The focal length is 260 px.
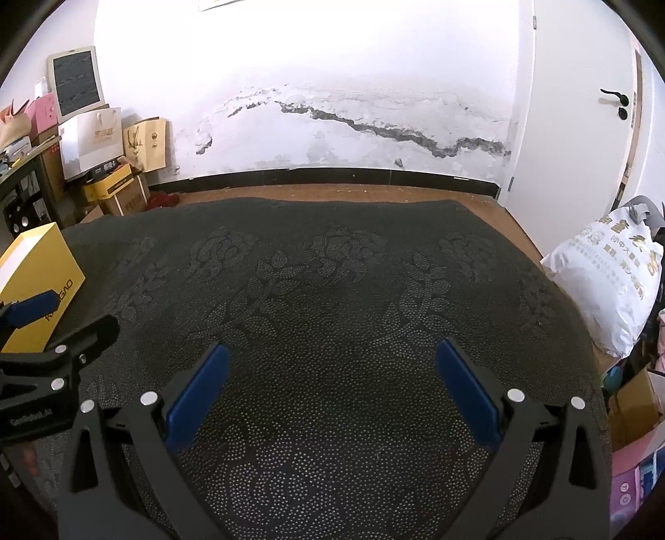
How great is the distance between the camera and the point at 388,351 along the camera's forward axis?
20.3cm

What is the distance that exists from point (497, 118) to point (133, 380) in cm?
189.2

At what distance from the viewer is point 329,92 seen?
1.14m

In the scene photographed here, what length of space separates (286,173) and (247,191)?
0.871 ft

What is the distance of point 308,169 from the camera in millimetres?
1445

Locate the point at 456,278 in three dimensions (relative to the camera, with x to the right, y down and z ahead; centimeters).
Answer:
(14.0, 0.6, 26.9)

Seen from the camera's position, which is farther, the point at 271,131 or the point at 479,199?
the point at 479,199

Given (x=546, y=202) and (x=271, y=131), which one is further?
(x=271, y=131)

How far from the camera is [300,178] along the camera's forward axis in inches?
58.40

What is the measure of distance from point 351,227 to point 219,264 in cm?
17.6

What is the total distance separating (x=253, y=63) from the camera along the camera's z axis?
99.6 cm

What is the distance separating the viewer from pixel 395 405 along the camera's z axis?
0.17 meters

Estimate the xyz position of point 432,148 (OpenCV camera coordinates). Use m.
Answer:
(0.597, -0.754, 1.342)

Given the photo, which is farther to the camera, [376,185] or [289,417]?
[376,185]

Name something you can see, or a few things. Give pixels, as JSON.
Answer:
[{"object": "white door", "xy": [582, 104]}, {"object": "white printed bag", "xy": [607, 283]}]

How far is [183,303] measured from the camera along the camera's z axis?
0.23 m

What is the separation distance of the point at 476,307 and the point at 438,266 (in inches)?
2.75

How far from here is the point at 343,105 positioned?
1198mm
